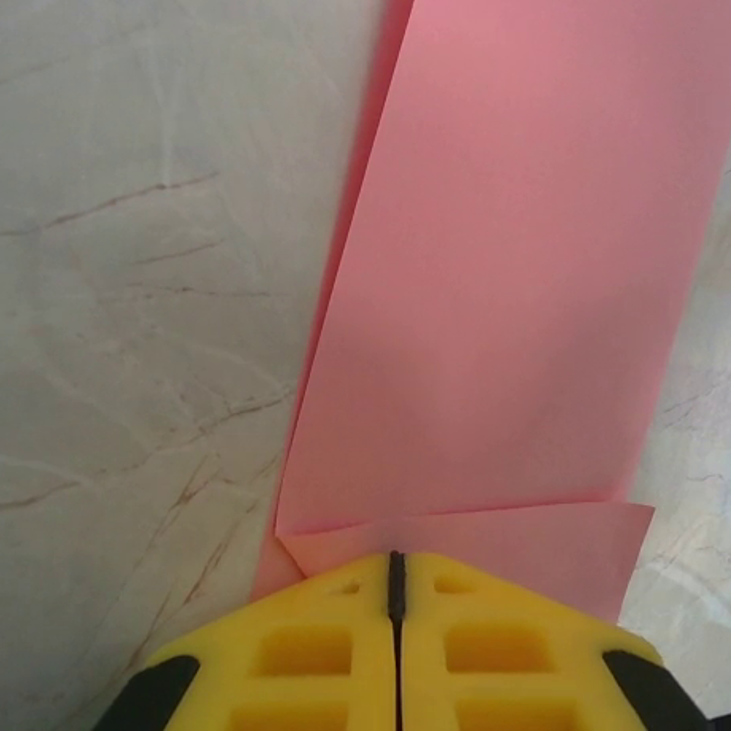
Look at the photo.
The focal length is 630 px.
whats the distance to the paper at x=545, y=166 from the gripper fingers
Straight-line range from the fingertips to the paper at x=545, y=166: 70 mm.
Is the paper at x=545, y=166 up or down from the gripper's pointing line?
In the gripper's own frame, the vertical direction toward the paper at x=545, y=166 is up.
